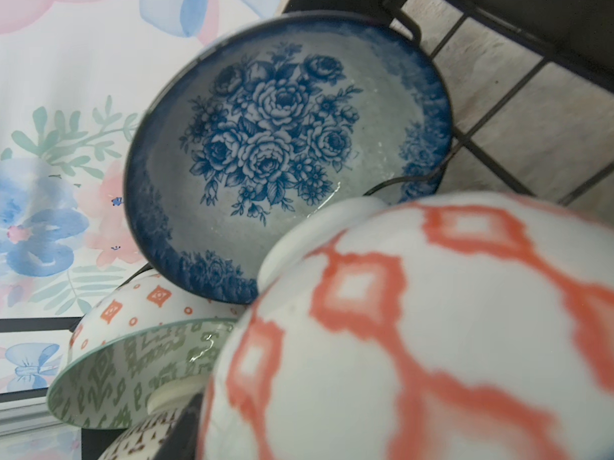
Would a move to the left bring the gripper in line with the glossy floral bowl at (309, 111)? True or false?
false
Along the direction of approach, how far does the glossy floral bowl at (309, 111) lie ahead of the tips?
8.9 cm
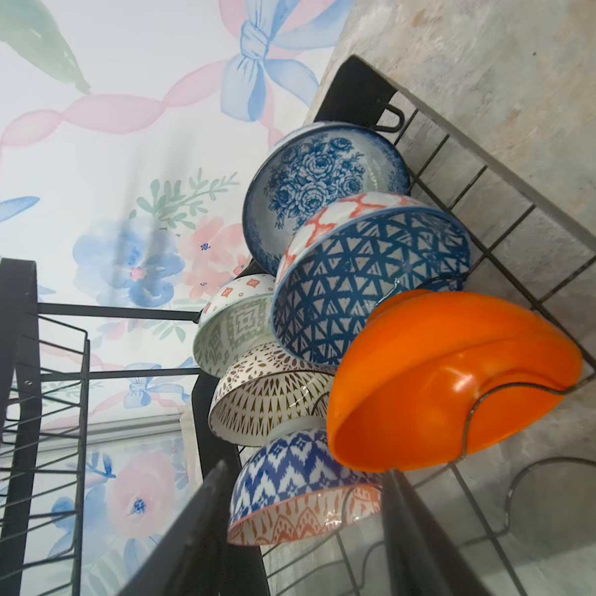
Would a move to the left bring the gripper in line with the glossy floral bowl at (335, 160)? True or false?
false
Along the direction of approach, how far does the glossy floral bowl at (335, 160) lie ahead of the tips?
21.1 cm
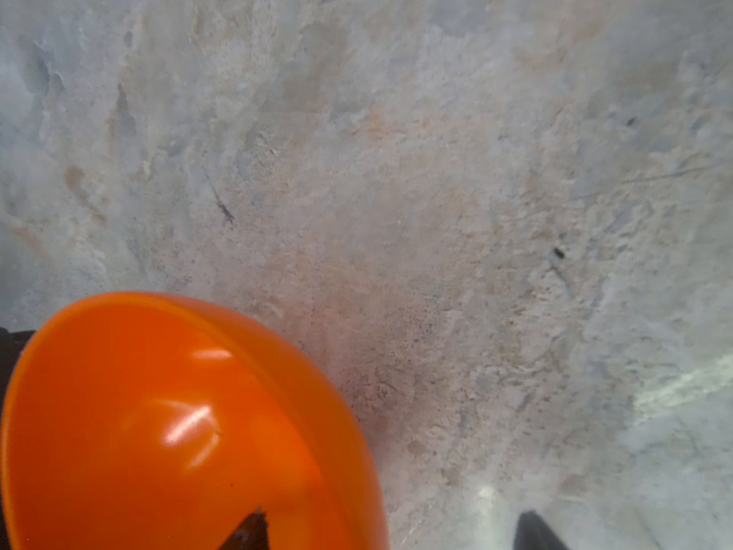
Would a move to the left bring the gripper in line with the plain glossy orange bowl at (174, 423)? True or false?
true
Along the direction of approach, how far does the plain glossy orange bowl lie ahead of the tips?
3.0 cm
